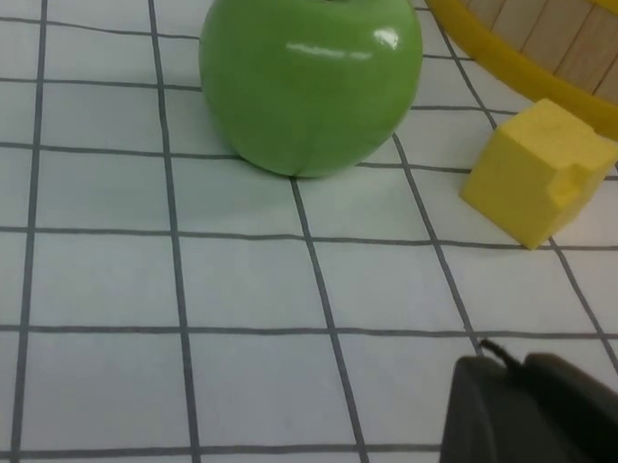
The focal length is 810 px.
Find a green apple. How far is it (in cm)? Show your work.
Position in the image: (313, 39)
Edges: (201, 34), (414, 95)
Apparent size = √((414 - 201)² + (95 - 34)²) = 222 px
True size ≈ 7.7 cm
Depth = focal length · true size / apparent size = 810 · 7.7 / 222 = 28.1 cm
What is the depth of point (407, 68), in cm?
27.3
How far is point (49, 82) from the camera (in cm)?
31.9
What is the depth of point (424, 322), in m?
0.266
